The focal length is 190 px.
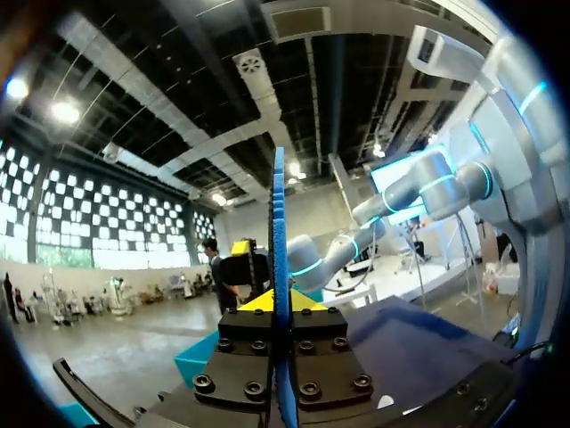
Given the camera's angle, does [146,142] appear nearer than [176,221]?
Yes

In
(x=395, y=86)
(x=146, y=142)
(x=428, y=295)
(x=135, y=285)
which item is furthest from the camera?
(x=135, y=285)

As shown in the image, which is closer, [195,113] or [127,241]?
[195,113]

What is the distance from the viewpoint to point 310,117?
4.461 metres

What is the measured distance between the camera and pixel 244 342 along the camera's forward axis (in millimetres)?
67

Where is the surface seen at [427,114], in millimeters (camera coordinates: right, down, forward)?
(4385, -3166, 3817)

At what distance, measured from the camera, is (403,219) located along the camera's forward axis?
1758 mm

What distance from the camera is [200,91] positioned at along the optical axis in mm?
2856

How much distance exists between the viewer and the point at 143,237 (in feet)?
18.116

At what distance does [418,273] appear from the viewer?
2.719 m

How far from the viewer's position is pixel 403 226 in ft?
10.661

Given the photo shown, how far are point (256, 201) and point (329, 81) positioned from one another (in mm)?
5623

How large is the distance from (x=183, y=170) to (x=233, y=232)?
347.3 cm

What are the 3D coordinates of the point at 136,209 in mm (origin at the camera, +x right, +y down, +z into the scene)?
(-5437, -316, 5446)

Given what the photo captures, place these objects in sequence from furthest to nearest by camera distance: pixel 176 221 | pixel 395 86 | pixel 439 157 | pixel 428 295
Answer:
1. pixel 176 221
2. pixel 395 86
3. pixel 428 295
4. pixel 439 157

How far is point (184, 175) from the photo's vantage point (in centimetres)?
562.8

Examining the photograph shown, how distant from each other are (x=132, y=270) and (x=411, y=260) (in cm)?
817.2

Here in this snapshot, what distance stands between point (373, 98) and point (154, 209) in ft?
27.218

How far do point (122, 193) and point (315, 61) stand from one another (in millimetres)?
7203

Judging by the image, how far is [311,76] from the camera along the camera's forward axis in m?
3.148

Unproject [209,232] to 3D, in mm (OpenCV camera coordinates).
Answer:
(-3241, 607, 7870)

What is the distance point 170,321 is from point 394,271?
560.6 cm
